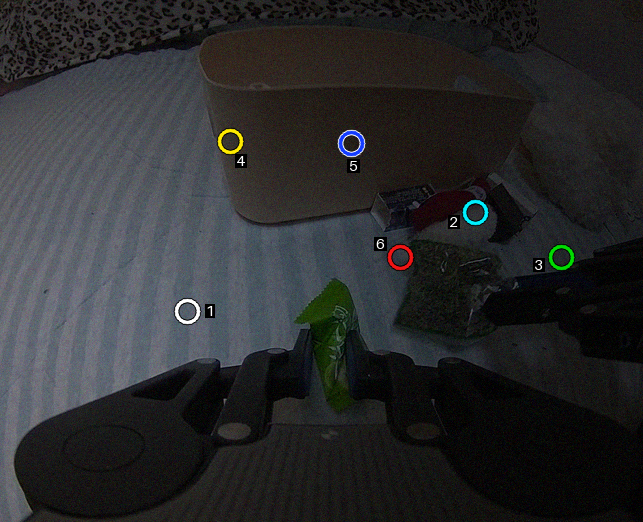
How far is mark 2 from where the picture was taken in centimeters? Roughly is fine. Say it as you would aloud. twenty-one centimetres
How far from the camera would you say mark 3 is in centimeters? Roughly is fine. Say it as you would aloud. twenty-six centimetres
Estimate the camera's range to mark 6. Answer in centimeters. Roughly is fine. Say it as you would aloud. twenty-three centimetres
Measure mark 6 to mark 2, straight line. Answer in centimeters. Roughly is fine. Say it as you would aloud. seven centimetres
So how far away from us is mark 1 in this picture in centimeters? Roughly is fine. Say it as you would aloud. nineteen centimetres
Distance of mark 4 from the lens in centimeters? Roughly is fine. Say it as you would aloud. eighteen centimetres
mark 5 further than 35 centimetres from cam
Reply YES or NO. NO
